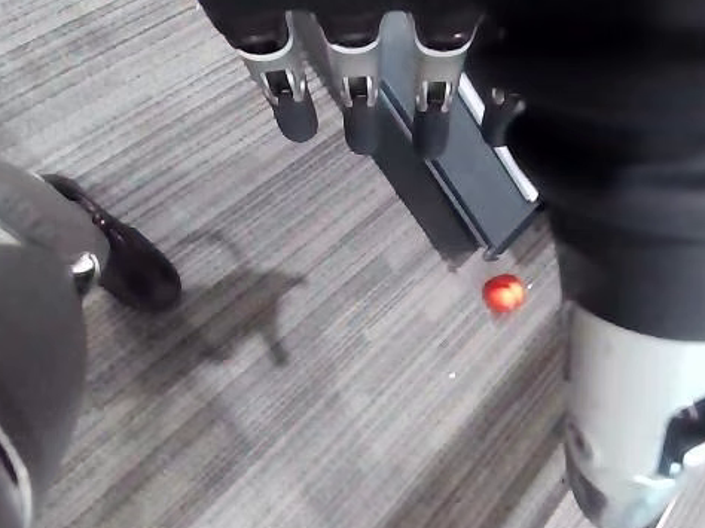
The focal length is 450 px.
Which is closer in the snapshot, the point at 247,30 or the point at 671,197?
the point at 671,197

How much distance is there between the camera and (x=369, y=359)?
2.168 feet

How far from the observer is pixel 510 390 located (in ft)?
2.406

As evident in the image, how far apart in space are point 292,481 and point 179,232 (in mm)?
353

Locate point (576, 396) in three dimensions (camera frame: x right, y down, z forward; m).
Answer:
(0.053, 0.032, 0.103)

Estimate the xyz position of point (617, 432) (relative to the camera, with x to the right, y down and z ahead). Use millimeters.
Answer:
(61, 39, 97)

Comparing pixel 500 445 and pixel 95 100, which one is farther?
pixel 500 445

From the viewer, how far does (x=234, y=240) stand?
0.613 meters

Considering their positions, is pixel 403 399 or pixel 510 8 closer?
pixel 510 8

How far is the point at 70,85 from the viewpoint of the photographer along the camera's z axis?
56.7 cm

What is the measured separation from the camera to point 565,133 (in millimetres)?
67

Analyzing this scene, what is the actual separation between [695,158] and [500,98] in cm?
9.0

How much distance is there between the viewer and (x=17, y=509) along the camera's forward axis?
185mm

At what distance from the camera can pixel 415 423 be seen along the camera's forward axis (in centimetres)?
68.0

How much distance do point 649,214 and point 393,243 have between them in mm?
612

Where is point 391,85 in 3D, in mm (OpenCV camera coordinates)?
(47, -210, 525)

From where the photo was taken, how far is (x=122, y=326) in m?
0.574

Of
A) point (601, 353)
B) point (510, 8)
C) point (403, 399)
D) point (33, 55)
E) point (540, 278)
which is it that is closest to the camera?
point (510, 8)

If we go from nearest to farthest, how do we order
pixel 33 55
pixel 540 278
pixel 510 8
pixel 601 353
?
pixel 510 8 → pixel 601 353 → pixel 33 55 → pixel 540 278

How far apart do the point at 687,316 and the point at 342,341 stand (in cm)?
58.8

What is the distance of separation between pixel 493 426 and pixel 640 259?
0.724m

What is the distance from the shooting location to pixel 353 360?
654 mm

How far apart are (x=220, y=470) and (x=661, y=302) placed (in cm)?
61.8
